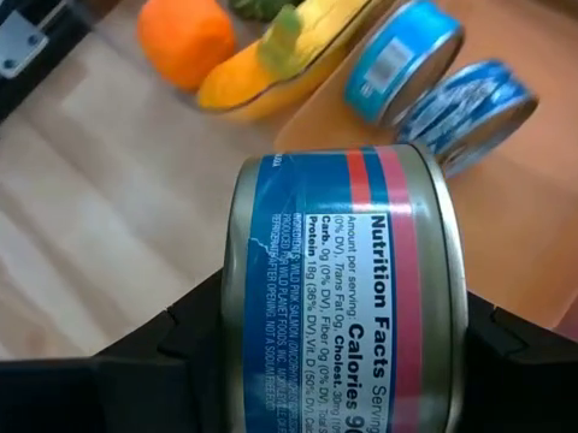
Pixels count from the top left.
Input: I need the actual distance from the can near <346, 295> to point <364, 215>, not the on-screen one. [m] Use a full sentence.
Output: The actual distance between the can near <346, 295> and point <364, 215> is close to 0.016 m.
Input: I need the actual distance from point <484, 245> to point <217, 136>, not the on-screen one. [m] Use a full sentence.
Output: The actual distance between point <484, 245> and point <217, 136> is close to 0.223 m.
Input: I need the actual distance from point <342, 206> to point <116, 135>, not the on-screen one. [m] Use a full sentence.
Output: The actual distance between point <342, 206> and point <116, 135> is close to 0.319 m.
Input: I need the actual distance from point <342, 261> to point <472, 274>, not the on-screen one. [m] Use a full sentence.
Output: The actual distance between point <342, 261> and point <472, 274> is close to 0.235 m.
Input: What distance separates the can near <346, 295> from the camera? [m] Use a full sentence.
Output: The can near <346, 295> is at a depth of 0.070 m.
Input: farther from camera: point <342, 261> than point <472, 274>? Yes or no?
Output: No
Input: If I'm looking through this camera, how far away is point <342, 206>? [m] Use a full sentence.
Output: Point <342, 206> appears at a camera distance of 0.077 m.
